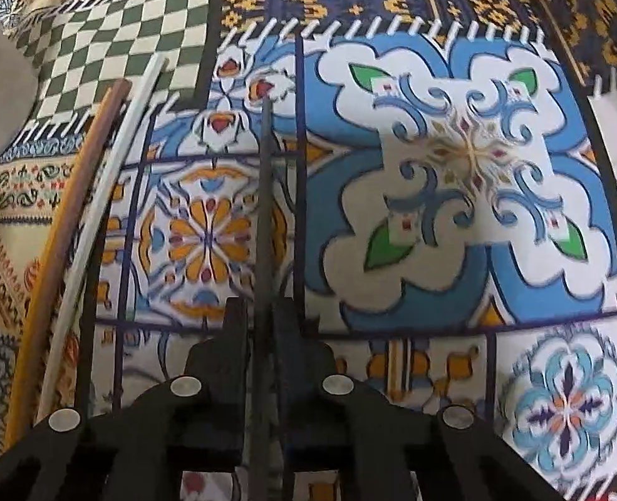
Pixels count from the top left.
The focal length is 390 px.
What's the depth to the white chopstick @ (101,198)?
145 millimetres.

How much is the distance from the white chopstick @ (101,198) to the spot at (228,435)?
121 millimetres.

Tell me if the orange chopstick @ (64,254) is nearer to the camera than 66 millimetres. True or false?
False.

how far away is the dark grey chopstick @ (265,179) from the camera in this shot
139 millimetres.

Could you estimate how far the spot at (569,66) is from the camera?
143 millimetres.

